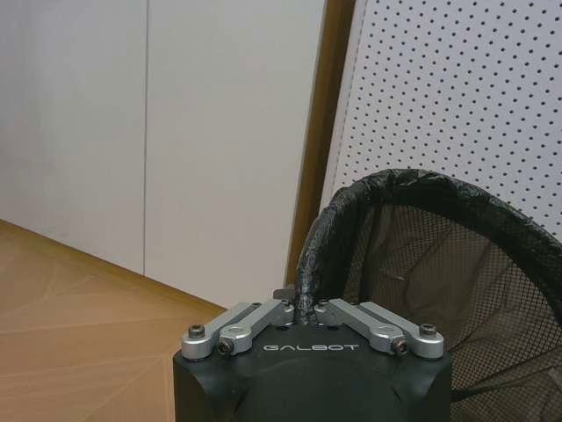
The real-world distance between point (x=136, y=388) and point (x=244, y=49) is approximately 26.9in.
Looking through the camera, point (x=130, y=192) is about 33.2in away.
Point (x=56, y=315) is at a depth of 33.2in.
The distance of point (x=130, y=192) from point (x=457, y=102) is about 28.5in.
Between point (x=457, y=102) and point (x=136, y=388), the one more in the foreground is point (x=457, y=102).
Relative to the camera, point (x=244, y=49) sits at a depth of 25.5in.
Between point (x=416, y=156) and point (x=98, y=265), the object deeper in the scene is point (x=98, y=265).
